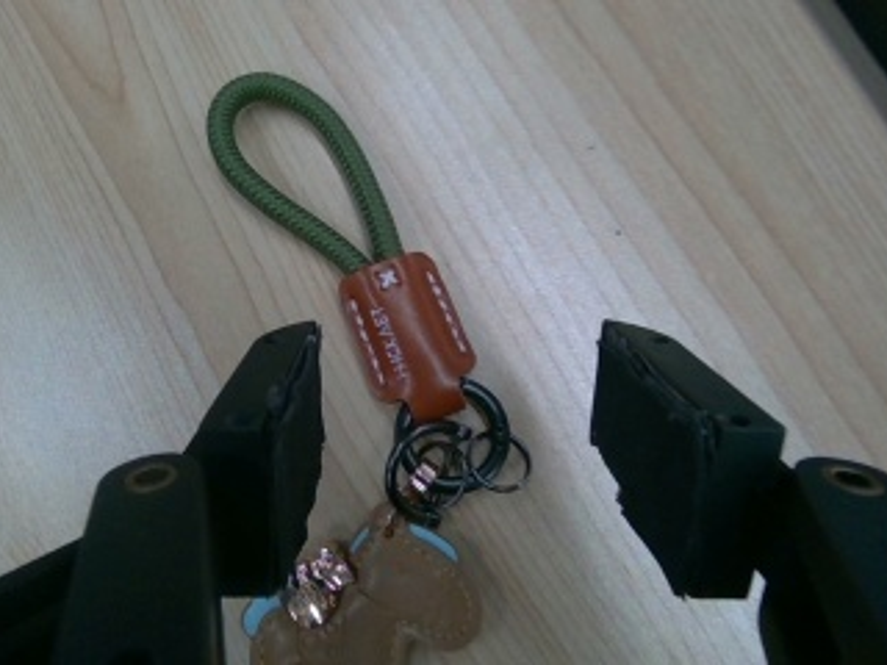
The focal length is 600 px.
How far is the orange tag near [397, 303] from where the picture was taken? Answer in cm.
14.3 cm.

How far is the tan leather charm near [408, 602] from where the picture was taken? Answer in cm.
13.8 cm.

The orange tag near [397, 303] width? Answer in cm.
Best guess: 2.4 cm.

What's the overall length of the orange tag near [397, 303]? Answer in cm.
Roughly 3.9 cm at its longest.

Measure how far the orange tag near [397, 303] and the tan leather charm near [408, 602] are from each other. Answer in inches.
Straight line: 2.7 in.

